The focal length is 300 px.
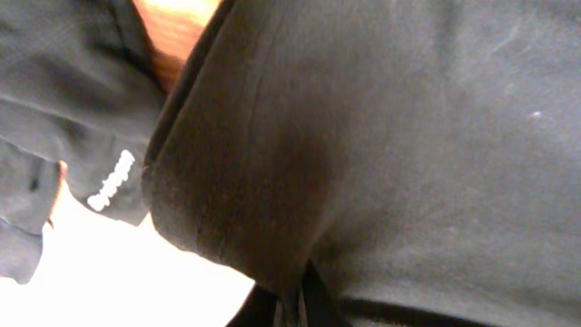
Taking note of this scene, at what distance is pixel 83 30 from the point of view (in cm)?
13.5

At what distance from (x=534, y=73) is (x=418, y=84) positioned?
5.9cm

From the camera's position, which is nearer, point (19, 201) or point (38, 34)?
point (38, 34)

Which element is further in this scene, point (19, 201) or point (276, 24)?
point (19, 201)

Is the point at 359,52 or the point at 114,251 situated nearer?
the point at 359,52

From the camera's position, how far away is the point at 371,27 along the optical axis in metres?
0.147

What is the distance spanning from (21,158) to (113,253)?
0.126 meters

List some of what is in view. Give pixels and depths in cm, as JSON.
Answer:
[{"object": "black cloth", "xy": [381, 155], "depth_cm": 17.4}, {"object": "small white logo", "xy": [114, 180], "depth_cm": 20.5}]

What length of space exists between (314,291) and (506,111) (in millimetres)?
161

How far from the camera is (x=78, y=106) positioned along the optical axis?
0.134 meters

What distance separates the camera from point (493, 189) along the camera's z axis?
0.176m

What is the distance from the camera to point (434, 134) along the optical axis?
170 millimetres

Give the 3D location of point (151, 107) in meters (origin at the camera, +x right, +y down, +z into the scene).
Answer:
(-0.066, -0.026, 0.137)

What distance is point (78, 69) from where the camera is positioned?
0.443 feet

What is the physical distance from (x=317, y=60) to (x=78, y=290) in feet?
1.161

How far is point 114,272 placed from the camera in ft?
0.964

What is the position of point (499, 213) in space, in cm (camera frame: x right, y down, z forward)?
(12.7, 3.0, 17.9)

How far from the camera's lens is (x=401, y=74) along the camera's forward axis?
15.9 centimetres
